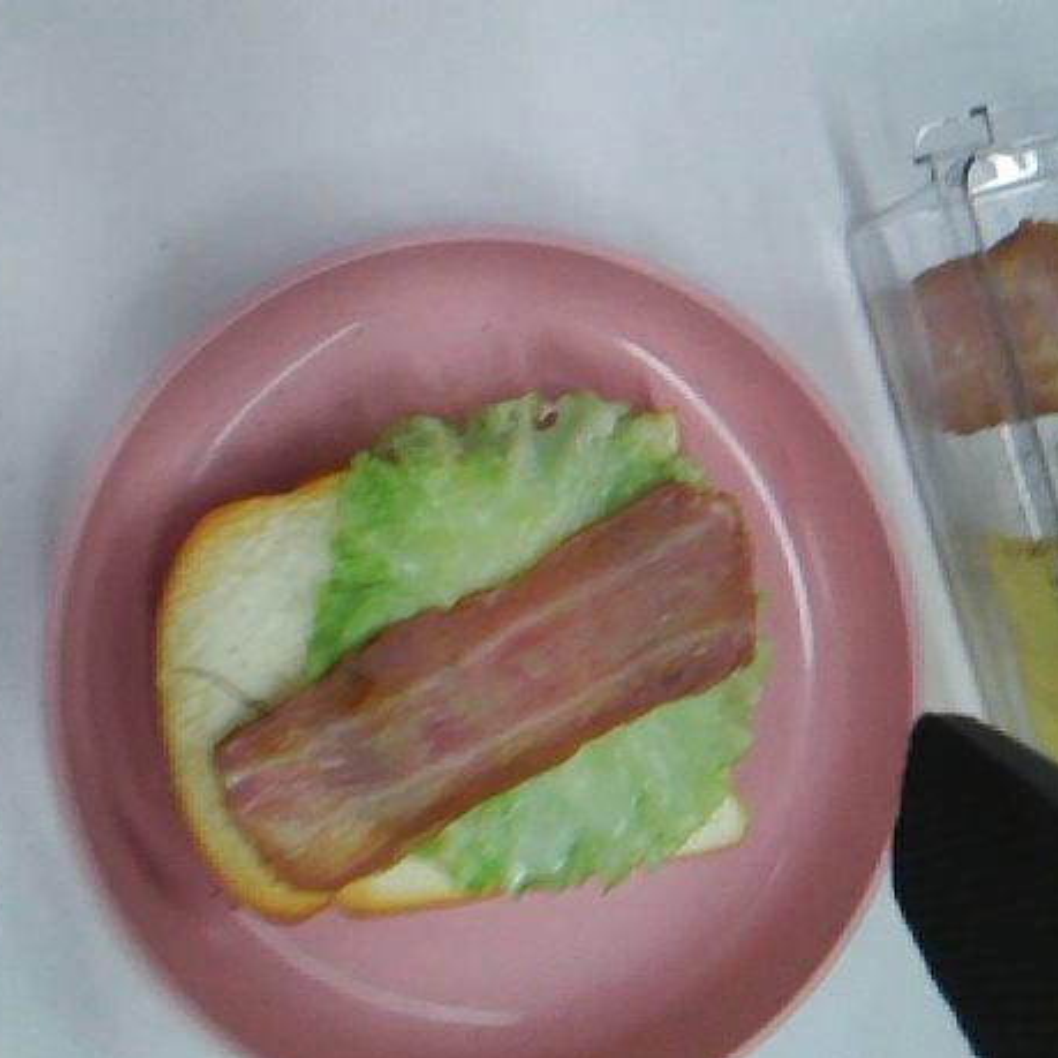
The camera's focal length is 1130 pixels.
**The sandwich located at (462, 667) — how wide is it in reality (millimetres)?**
138 mm.

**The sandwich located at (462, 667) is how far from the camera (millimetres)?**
252 mm.

